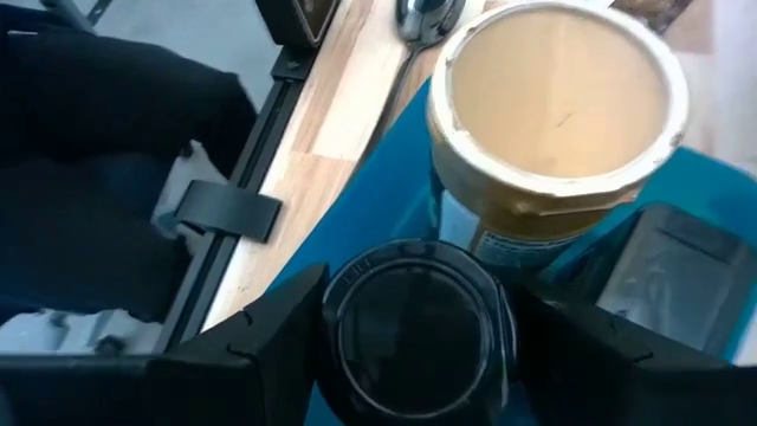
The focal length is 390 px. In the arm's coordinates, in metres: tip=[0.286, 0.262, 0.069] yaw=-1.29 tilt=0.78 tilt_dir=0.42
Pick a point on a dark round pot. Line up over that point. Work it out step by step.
Dark round pot: at (413, 337)
Going straight down, the gripper lands at: (415, 280)
Gap right in the picture ≈ 0.001 m
Gap up in the picture ≈ -0.019 m
Picture right, in the arm's axes = (cos(yaw), sin(yaw)) = (cos(-1.29), sin(-1.29)) = (0.277, -0.961)
Picture up, in the arm's axes = (-sin(yaw), cos(yaw)) = (0.961, 0.277)
Move = gap right * picture right + gap up * picture up = 0.001 * (0.277, -0.961) + (-0.019) * (0.961, 0.277) = (-0.018, -0.006) m
New position = tip + move = (0.286, 0.262) + (-0.018, -0.006) = (0.268, 0.256) m
Length of the move = sqrt((-0.018)^2 + (-0.006)^2) = 0.019 m
Already lined up (within 0.02 m)? 0.019 < 0.02, so yes
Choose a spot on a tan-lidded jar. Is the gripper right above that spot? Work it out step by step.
Tan-lidded jar: at (556, 101)
Going straight down, the gripper lands at: (415, 280)
Gap right in the picture ≈ 0.036 m
Gap up in the picture ≈ 0.034 m
Picture right, in the arm's axes = (cos(yaw), sin(yaw)) = (cos(-1.29), sin(-1.29)) = (0.277, -0.961)
Picture up, in the arm's axes = (-sin(yaw), cos(yaw)) = (0.961, 0.277)
Move = gap right * picture right + gap up * picture up = 0.036 * (0.277, -0.961) + 0.034 * (0.961, 0.277) = (0.043, -0.025) m
New position = tip + move = (0.286, 0.262) + (0.043, -0.025) = (0.329, 0.237) m
Length of the move = sqrt(0.043^2 + (-0.025)^2) = 0.050 m
Lined up (within 0.02 m)? 0.050 >= 0.02, so no
